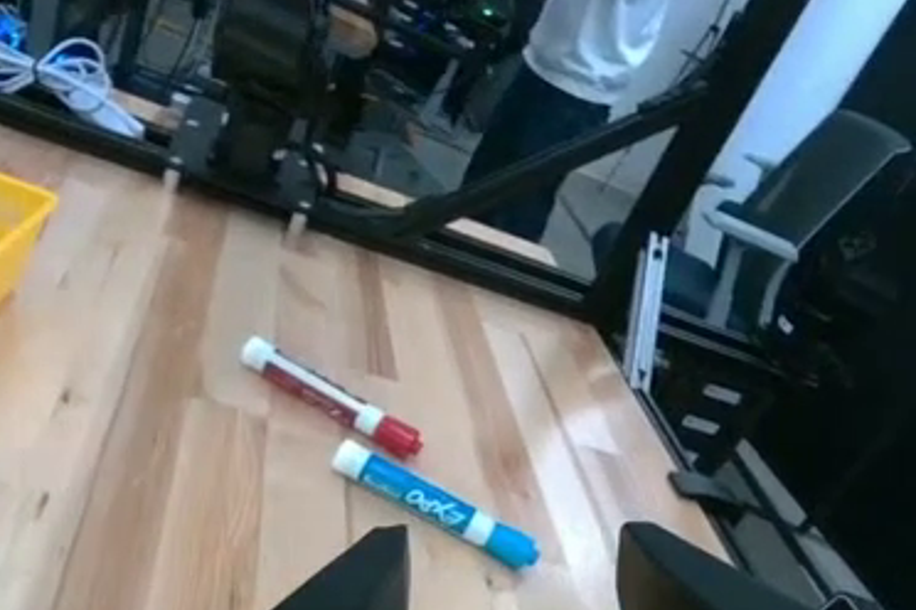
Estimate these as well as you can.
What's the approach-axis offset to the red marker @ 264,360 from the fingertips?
Around 366 millimeters
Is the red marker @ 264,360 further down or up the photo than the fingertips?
Up
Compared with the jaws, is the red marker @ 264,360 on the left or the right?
Left
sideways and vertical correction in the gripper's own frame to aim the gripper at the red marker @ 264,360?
122 millimeters to the left and 71 millimeters down
